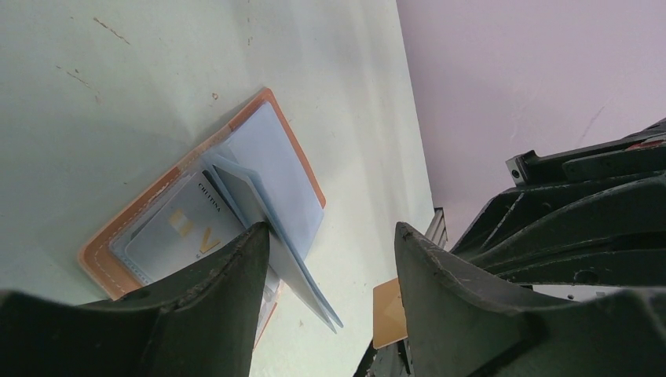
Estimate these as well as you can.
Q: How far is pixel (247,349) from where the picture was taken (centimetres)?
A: Estimated at 11.1 centimetres.
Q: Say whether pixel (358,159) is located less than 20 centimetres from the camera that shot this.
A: nope
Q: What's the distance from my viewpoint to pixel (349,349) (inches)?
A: It's 11.8 inches away.
